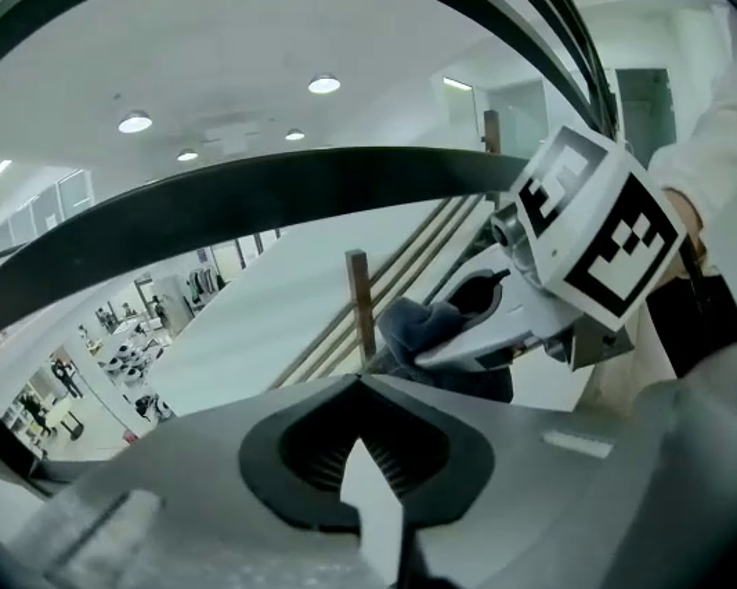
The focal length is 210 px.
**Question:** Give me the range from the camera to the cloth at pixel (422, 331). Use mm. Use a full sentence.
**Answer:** The z-distance from the camera to the cloth at pixel (422, 331) is 165 millimeters.

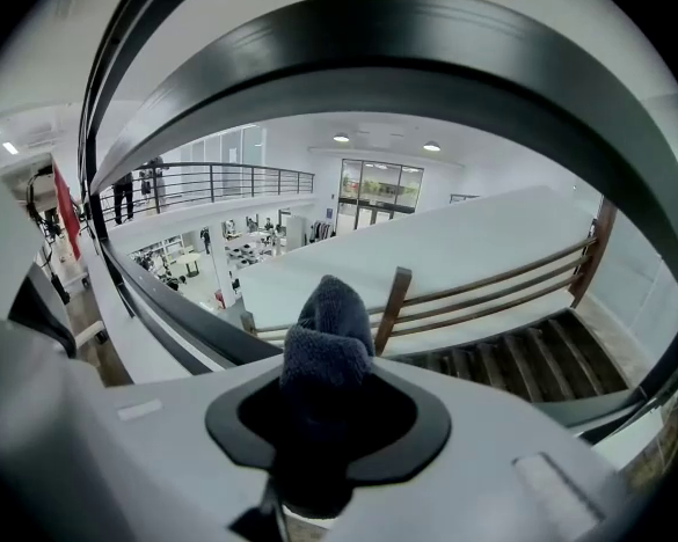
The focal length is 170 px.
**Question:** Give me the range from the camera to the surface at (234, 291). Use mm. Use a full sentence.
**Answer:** The z-distance from the camera to the surface at (234, 291) is 4470 millimeters.

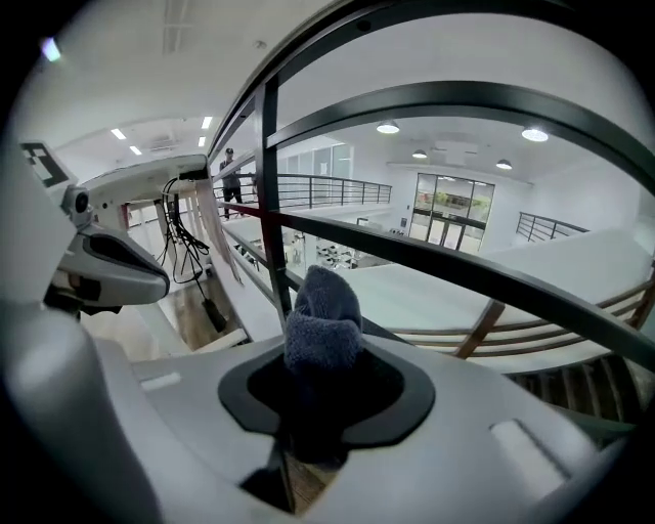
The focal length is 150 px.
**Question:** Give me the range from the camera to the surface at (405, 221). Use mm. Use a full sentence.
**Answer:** The z-distance from the camera to the surface at (405, 221) is 7183 millimeters.

